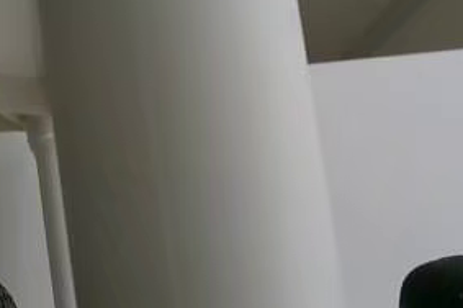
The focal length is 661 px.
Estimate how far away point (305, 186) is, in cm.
8.2
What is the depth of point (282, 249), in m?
0.078
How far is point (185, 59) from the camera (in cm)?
7.8
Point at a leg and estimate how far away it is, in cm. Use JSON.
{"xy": [189, 249], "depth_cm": 7.7}
